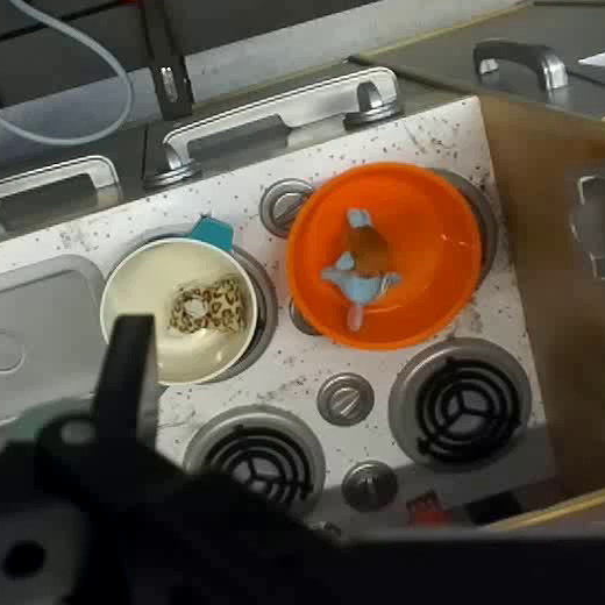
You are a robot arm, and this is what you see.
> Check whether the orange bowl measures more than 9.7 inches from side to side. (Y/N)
N
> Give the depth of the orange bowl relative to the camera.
About 27.1 inches from the camera.
